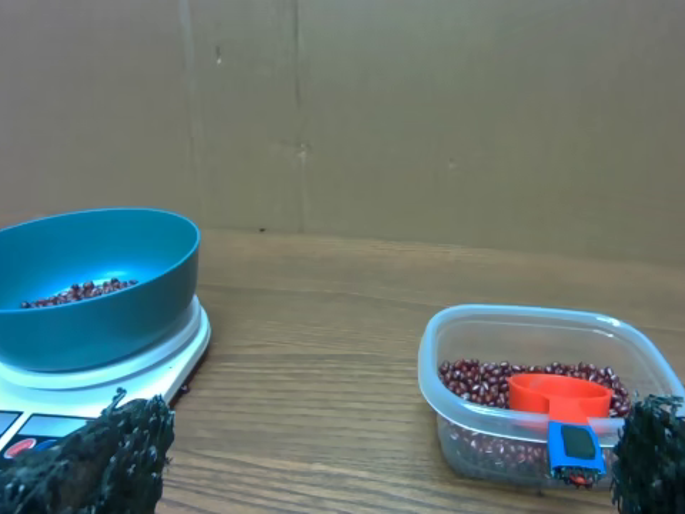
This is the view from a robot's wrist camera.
Determine the lateral and vertical displacement of the end effector required to align it with the tub at [484, 447] in the tool frame.
Answer:
Right by 1.9 in / down by 5.8 in
How far apart are the fingertips and the bowl at [73, 286]?
Answer:
16.3 in
how much further forward from the gripper tips to the tub at [484, 447]
Answer:
5.2 in
